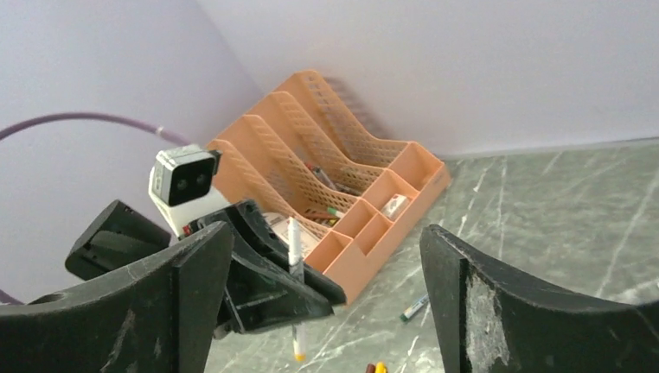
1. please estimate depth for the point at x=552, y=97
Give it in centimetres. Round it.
61 centimetres
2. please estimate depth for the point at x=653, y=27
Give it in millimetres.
473 millimetres
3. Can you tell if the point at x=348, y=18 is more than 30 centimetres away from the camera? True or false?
True
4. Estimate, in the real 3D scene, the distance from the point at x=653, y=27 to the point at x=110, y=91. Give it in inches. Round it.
35 inches
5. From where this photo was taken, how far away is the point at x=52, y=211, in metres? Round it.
0.67 metres
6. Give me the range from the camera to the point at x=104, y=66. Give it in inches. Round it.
29 inches
